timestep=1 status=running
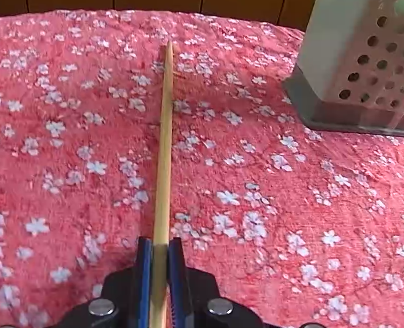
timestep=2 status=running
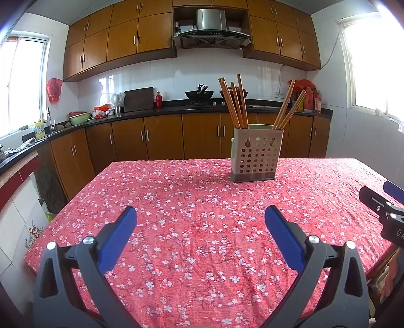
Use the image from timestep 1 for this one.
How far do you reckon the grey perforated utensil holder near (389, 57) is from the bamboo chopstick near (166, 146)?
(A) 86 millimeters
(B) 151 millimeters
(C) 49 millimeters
(B) 151 millimeters
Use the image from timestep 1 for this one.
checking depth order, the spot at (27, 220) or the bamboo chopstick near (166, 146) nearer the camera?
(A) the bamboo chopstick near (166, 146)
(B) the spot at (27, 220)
(B) the spot at (27, 220)
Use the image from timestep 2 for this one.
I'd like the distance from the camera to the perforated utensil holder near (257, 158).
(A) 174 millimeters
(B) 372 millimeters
(B) 372 millimeters
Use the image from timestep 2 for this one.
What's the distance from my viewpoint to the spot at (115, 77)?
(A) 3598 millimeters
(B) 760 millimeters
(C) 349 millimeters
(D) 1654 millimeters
(D) 1654 millimeters
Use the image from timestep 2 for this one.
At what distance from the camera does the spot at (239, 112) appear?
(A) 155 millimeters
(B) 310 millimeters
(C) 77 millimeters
(B) 310 millimeters
